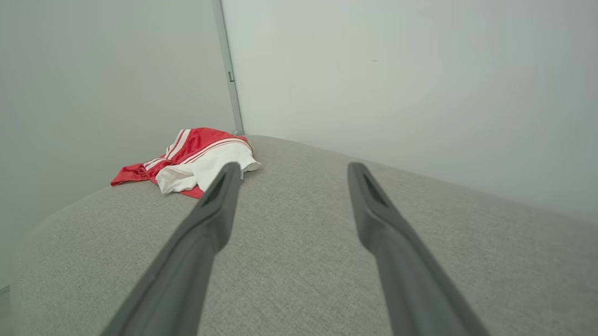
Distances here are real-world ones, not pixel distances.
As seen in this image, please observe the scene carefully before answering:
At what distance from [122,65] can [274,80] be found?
16.40 inches

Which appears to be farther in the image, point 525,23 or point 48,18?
point 48,18

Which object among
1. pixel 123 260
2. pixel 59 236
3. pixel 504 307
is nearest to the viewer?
pixel 504 307

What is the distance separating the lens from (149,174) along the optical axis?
1.553 ft

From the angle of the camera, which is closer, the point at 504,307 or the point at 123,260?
the point at 504,307

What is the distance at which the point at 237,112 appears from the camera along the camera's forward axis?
3.267 ft

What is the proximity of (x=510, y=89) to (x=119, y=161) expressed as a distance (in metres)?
0.924

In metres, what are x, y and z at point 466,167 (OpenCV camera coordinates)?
(0.339, -0.002, 0.548)

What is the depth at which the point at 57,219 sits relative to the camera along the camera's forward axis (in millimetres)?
412

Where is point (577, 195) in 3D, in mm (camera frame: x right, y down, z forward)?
(469, 47, 446)

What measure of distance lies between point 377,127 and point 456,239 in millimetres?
389

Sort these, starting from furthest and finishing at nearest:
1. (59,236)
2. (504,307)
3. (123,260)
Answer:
(59,236)
(123,260)
(504,307)

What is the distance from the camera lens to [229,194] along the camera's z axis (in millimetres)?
93

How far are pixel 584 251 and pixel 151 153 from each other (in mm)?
920

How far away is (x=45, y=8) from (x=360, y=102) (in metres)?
0.735

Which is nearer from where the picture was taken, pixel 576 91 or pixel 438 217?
pixel 438 217

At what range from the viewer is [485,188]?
53.7cm

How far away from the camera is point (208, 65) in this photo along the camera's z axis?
2.812 feet

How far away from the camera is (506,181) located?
0.509 meters

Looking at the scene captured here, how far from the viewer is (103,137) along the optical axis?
2.245ft

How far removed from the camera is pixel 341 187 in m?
0.407

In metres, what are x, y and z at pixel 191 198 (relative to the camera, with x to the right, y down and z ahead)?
(-0.163, 0.046, 0.402)

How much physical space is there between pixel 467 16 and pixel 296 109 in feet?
1.537
